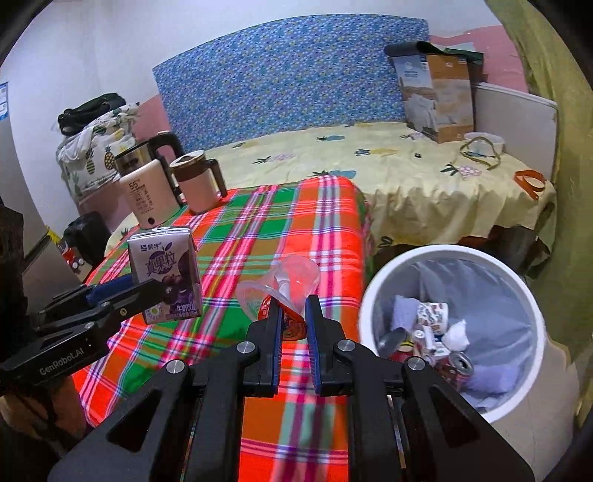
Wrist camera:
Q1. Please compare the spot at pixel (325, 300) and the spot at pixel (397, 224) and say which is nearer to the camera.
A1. the spot at pixel (325, 300)

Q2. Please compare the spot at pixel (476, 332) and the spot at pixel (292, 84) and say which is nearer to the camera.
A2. the spot at pixel (476, 332)

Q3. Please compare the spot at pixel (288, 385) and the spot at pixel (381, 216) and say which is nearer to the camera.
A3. the spot at pixel (288, 385)

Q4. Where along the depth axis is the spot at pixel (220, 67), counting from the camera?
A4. about 1107 mm

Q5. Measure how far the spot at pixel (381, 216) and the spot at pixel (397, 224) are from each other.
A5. about 63 mm

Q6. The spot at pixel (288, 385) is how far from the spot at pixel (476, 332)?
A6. about 280 mm

